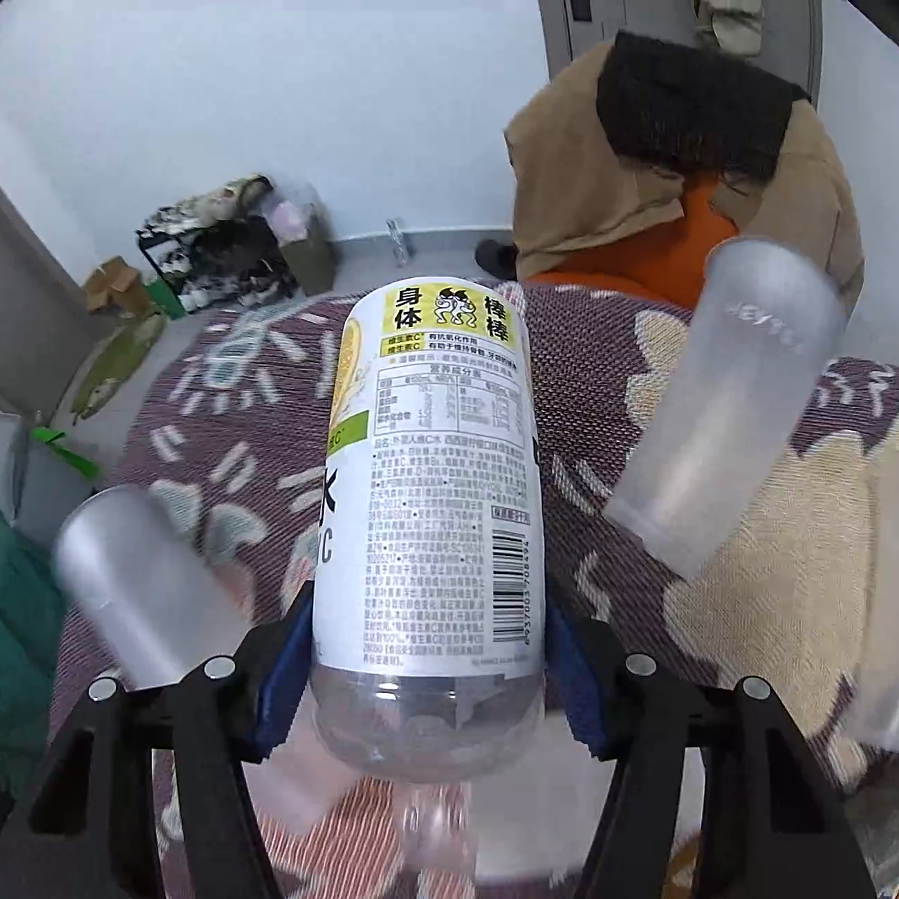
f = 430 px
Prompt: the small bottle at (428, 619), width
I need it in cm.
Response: Around 5.5 cm, I'd say.

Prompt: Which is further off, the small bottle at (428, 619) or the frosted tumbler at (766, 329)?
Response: I'd go with the frosted tumbler.

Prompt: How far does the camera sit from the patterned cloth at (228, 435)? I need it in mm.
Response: 257 mm, roughly.

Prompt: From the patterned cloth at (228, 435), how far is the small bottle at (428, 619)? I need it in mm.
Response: It's about 224 mm.

